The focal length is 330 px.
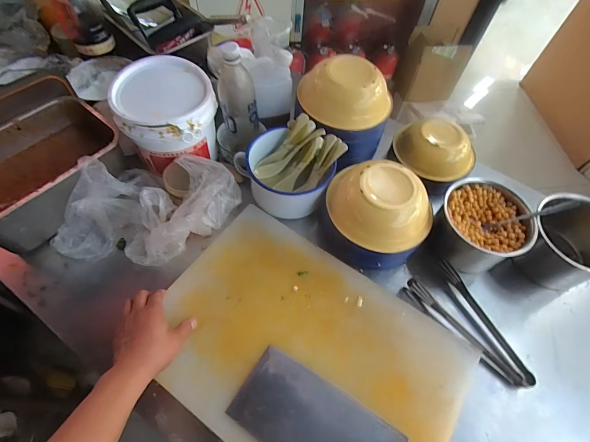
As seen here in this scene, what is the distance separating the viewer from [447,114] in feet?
5.534

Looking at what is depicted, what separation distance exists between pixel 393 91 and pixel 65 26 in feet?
5.121

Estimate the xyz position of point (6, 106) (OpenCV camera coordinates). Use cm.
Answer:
(-49.6, -19.7, 56.8)

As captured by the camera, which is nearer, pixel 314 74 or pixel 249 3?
pixel 314 74

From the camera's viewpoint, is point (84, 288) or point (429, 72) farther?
point (429, 72)

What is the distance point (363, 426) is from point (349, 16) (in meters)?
1.723

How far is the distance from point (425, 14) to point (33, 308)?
1.837m

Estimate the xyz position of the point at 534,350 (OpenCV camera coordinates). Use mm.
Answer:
(412, 222, 568)

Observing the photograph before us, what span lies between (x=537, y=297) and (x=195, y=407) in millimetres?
631

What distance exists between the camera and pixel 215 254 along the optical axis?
0.587 m

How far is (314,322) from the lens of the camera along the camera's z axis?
54.7cm

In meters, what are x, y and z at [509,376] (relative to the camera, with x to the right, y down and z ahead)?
(0.337, 0.244, 0.520)

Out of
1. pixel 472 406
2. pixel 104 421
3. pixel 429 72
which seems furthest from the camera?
pixel 429 72

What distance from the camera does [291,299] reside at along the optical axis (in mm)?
560

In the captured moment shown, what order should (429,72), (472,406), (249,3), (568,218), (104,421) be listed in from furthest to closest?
1. (429,72)
2. (249,3)
3. (568,218)
4. (472,406)
5. (104,421)

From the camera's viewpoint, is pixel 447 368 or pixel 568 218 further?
pixel 568 218

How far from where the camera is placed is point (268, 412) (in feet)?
1.531

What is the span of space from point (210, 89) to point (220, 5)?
66.7 centimetres

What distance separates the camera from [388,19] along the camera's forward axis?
1.594 meters

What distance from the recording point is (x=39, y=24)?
711mm

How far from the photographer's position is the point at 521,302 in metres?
0.621

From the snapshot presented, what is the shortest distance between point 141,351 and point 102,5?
72.4 centimetres

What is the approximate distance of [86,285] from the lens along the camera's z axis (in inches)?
22.41
